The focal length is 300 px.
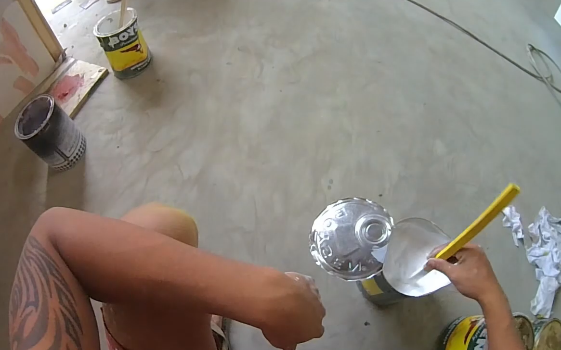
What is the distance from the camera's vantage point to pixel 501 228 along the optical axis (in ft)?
2.353

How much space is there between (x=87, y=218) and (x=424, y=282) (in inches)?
22.65

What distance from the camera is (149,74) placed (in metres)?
0.920

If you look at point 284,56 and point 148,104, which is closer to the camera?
point 148,104

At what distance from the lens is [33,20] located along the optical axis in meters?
0.709

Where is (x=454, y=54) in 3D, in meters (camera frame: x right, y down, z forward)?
(0.752, -0.498, 1.025)

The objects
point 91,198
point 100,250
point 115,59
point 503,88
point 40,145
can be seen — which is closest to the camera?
point 100,250

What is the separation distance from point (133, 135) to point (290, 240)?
22.07 inches

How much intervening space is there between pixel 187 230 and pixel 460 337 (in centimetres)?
62.8

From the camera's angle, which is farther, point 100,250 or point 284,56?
point 284,56

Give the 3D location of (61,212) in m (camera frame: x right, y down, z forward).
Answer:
(-0.218, 0.042, 0.235)

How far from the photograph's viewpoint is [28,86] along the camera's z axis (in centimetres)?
85.1

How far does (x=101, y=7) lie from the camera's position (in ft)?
3.714

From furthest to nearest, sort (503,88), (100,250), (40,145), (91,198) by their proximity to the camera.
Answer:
(503,88)
(91,198)
(40,145)
(100,250)

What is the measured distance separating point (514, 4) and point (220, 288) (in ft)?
8.803

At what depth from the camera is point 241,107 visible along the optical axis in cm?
87.1

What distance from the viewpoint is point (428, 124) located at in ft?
2.810

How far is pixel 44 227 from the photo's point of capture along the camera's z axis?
0.211 metres

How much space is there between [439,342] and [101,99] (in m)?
1.262

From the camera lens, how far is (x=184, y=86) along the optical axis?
0.903 m

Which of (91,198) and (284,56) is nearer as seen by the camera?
(91,198)

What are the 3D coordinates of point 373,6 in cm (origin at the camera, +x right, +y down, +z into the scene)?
(42.9, -75.3, 112.7)

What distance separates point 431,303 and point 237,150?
664mm
